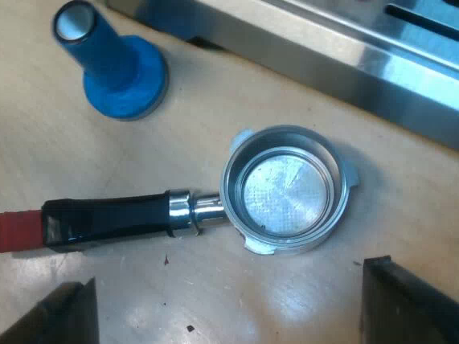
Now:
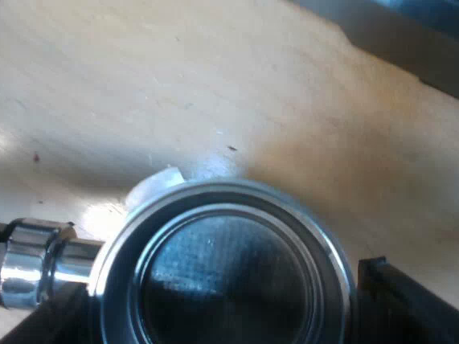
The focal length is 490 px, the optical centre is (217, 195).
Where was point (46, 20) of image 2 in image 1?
[184, 138]
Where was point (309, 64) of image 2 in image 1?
[434, 185]
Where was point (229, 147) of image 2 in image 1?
[351, 260]
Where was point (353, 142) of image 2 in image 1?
out of view
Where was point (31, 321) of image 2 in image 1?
on the gripper
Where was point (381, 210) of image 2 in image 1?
out of view
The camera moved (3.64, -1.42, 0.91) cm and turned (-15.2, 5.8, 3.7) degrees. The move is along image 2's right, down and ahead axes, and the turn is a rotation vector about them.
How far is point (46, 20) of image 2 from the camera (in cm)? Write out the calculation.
Same point in image 1: (184, 138)
Lens distortion: small
With the camera's turn undone = (184, 138) rotated by (15.2, -5.8, -3.7) degrees = (121, 1)
Parallax in x = 121 - 46 = 75 px
Pixels from centre = 121 - 217 = -96 px
Depth = (focal length · move right - pixels from centre · move ahead) / parallax = (490 · 3.64 - (-96) · 0.91) / 75 = (1783.6 - (-87.36)) / 75 = 1870.96 / 75 = 24.9 cm
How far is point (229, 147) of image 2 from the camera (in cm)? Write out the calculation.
Same point in image 1: (351, 260)
Lens distortion: small
With the camera's turn undone = (351, 260) rotated by (15.2, -5.8, -3.7) degrees = (299, 122)
Parallax in x = 299 - 229 = 70 px
Pixels from centre = 299 - 217 = 82 px
Depth = (focal length · move right - pixels from centre · move ahead) / parallax = (490 · 3.64 - 82 · 0.91) / 70 = (1783.6 - 74.62) / 70 = 1708.98 / 70 = 24.4 cm
